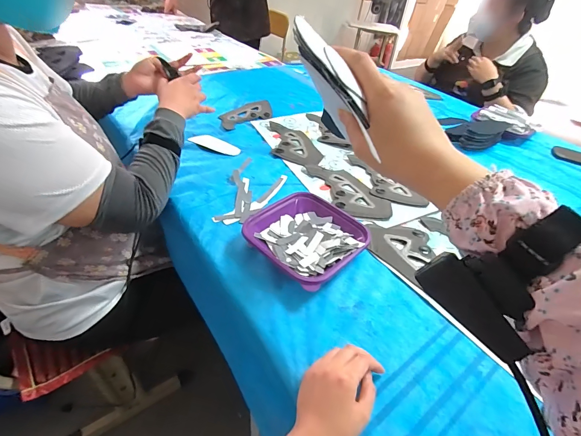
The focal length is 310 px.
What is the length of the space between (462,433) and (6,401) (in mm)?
1014

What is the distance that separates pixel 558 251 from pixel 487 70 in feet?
3.656

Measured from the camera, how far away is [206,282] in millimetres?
539

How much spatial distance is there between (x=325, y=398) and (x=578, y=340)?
0.826 feet

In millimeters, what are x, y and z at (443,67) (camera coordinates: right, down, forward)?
(575, -567, 1180)

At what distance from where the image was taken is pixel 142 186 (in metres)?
0.520

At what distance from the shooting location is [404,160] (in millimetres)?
242

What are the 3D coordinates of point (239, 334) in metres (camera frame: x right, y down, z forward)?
(-0.081, 0.182, 0.491)

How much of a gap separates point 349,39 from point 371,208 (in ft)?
6.322

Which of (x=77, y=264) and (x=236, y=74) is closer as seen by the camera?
(x=77, y=264)

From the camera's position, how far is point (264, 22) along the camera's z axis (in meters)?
1.510

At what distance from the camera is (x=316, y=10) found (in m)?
2.116

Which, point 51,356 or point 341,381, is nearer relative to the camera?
point 341,381

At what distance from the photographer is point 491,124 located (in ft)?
2.678

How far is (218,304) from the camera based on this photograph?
518 millimetres

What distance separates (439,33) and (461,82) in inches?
60.33

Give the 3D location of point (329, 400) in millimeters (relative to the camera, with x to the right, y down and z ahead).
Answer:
(42, 198, 340)

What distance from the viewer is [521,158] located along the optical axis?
2.625 ft

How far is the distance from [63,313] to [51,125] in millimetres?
342

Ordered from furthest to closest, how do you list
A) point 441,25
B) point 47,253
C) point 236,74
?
point 441,25, point 236,74, point 47,253

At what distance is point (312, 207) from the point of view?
598 millimetres

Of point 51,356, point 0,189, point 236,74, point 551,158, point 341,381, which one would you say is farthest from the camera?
point 236,74
